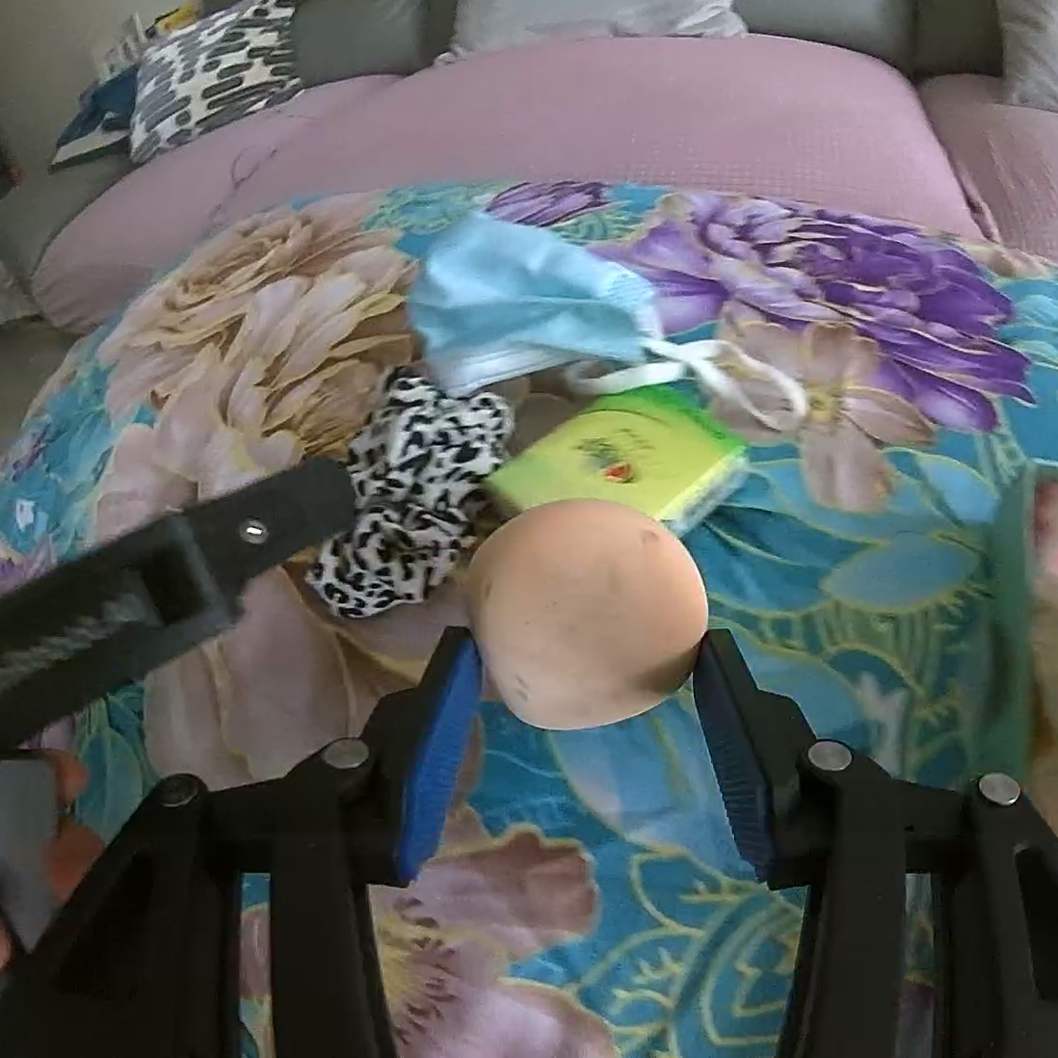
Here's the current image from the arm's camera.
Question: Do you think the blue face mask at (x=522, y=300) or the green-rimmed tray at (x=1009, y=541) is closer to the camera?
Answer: the green-rimmed tray

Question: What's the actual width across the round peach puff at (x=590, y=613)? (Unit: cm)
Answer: about 4.5 cm

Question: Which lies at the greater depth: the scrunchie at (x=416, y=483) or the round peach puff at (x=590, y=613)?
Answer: the scrunchie

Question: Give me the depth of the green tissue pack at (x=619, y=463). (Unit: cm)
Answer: about 16.6 cm

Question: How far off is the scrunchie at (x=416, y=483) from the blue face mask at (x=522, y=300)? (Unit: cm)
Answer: about 6.4 cm

